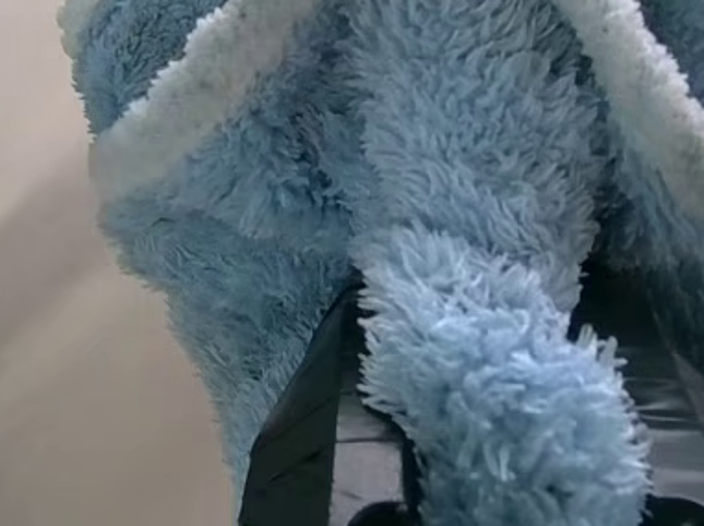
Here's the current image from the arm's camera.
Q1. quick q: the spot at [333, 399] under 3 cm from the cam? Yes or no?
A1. no

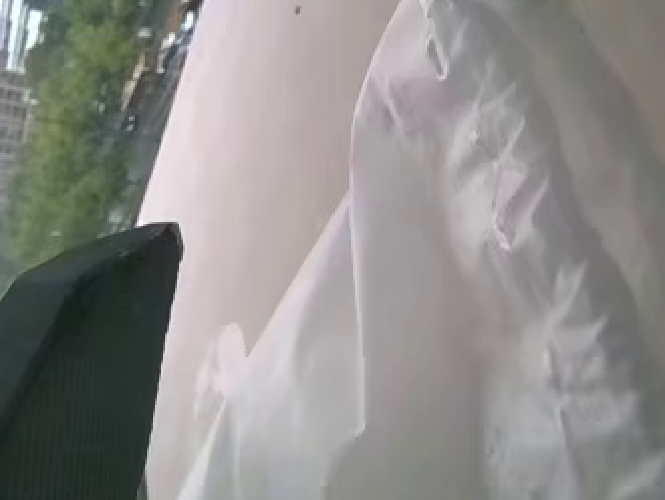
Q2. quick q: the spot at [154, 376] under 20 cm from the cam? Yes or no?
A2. yes

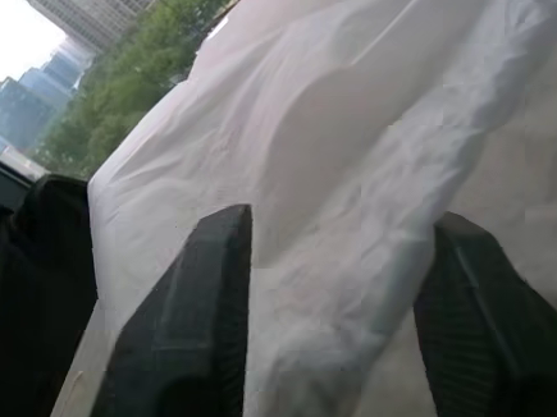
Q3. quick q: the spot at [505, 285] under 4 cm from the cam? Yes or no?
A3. no

